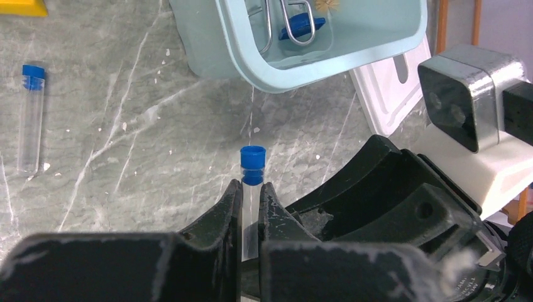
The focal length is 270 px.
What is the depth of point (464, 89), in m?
0.115
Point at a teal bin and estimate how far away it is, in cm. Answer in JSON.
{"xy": [373, 29], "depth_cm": 28.6}
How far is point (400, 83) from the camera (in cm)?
47.0
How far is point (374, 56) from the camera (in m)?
0.215
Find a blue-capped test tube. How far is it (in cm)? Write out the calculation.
Position in the image: (32, 72)
Opposite edges: (28, 176), (34, 65)
Apparent size = sqrt((34 - 28)^2 + (176 - 65)^2) = 111 px
Real size: about 8.6 cm
Depth = focal length * real size / apparent size = 270 * 8.6 / 111 = 20.9 cm
